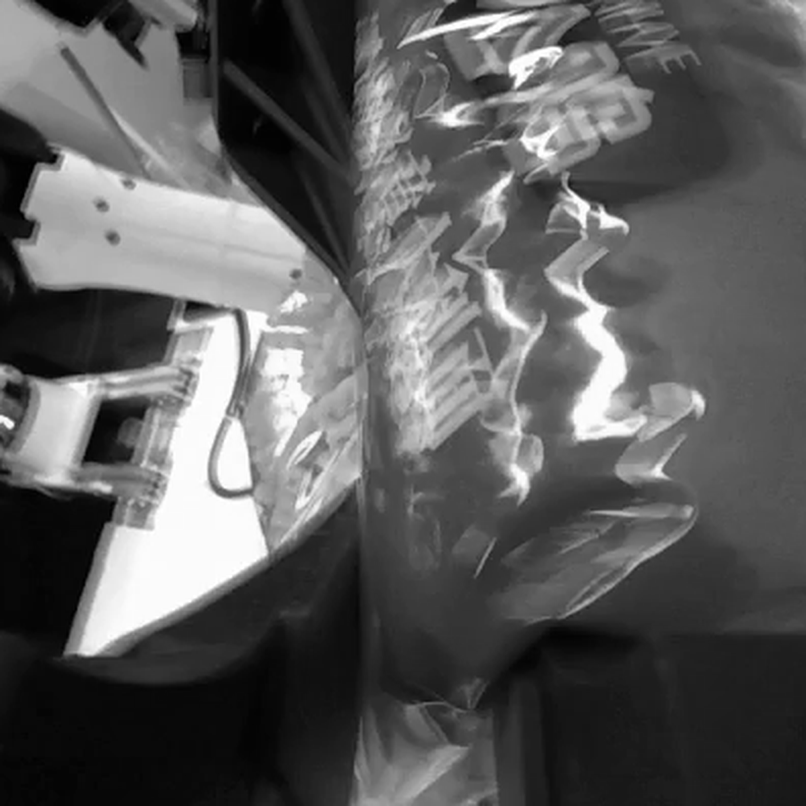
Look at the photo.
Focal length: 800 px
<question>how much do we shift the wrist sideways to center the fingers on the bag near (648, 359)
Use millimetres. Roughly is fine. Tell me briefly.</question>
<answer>Something like 24 mm right.</answer>
